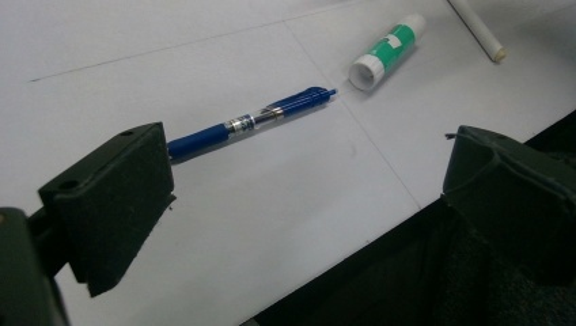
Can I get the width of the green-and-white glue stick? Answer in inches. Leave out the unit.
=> 0.8
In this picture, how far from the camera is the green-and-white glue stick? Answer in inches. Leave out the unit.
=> 9.0
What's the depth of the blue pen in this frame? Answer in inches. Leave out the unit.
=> 8.8
